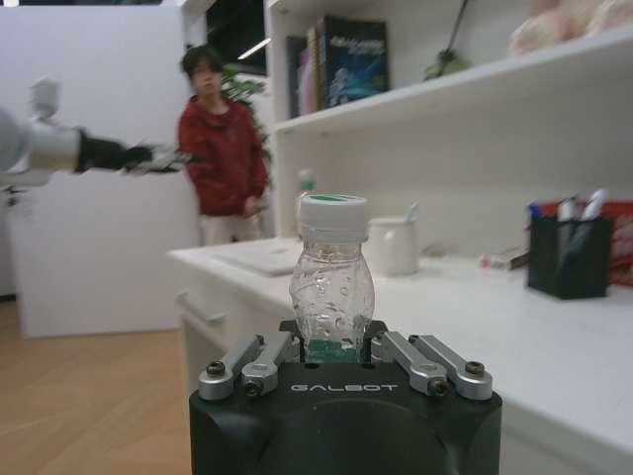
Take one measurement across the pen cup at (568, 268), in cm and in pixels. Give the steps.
Physical size ~ 10.4 cm
Endpoints: (567, 299), (572, 221)
Size in pixels = sqrt((572 - 567)**2 + (299 - 221)**2) = 78 px
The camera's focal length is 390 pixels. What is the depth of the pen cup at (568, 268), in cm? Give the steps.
Depth = focal length * physical size / size in pixels = 390 * 10.4 / 78 = 52.0 cm
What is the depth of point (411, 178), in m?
1.025
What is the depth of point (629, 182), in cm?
66.3
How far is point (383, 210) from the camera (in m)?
1.128
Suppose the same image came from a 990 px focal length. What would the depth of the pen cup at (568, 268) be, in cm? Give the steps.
Depth = focal length * physical size / size in pixels = 990 * 10.4 / 78 = 132.0 cm
